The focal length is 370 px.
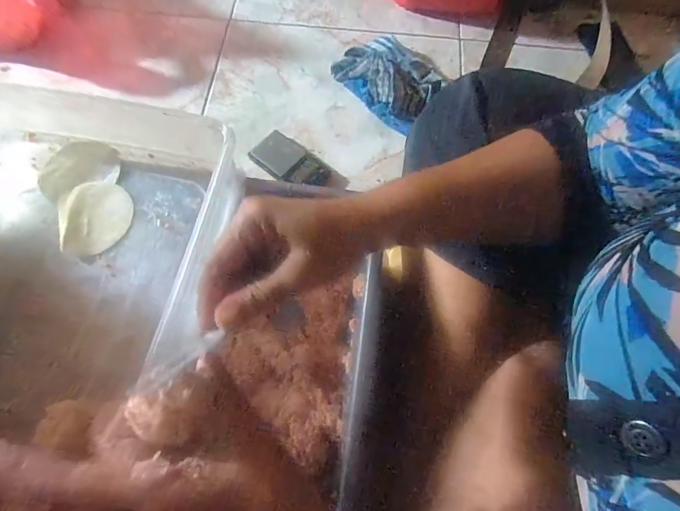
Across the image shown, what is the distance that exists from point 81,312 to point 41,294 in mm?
41

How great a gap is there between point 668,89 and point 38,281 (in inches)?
19.51

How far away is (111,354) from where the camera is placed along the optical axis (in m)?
0.31

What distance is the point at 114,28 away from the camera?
2.016ft

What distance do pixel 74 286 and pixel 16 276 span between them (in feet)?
0.17

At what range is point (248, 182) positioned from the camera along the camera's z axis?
0.38 meters

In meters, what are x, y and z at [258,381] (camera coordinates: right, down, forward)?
(-0.076, 0.118, 0.352)

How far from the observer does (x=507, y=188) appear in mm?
292

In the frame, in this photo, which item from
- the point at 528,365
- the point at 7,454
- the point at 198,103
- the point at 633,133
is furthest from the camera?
the point at 198,103

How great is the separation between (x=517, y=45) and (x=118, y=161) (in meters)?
0.64

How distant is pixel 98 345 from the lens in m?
0.32

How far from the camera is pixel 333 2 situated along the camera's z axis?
0.66 m

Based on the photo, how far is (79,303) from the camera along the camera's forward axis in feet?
1.09

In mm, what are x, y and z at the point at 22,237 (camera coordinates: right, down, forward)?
(-294, -17, 347)

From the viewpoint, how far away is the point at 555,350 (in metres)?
0.35

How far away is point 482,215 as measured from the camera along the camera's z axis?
303 millimetres

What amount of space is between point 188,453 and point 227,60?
1.971 feet

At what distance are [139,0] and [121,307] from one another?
596mm

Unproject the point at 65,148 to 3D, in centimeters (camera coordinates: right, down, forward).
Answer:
(-28.3, -11.0, 38.6)

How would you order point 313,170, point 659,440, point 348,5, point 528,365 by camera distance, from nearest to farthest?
point 659,440
point 528,365
point 313,170
point 348,5

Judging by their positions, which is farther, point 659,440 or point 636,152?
point 636,152

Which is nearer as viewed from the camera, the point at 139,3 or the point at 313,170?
the point at 313,170
